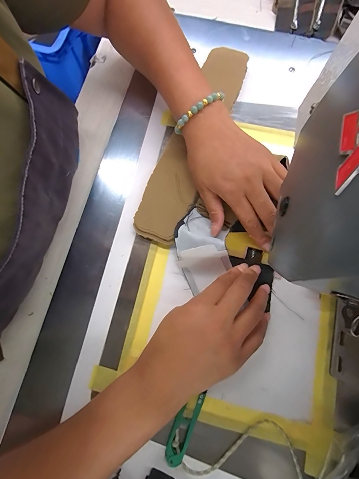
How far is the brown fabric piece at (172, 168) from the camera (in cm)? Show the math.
Edge pixels: (238, 51), (149, 240)
Physical size ≈ 27.6 cm
Size in pixels = √((238 - 149)² + (240 - 51)²) = 209 px
Focal length ≈ 240 px
Depth = focal length · physical size / size in pixels = 240 · 27.6 / 209 = 31.7 cm
